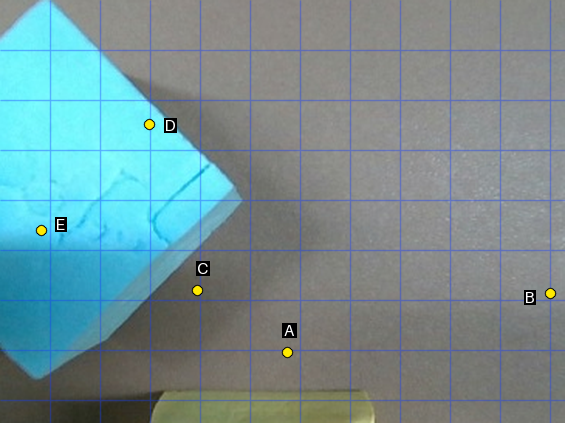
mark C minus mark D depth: 5.7 cm
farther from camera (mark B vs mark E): mark B
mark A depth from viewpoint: 19.1 cm
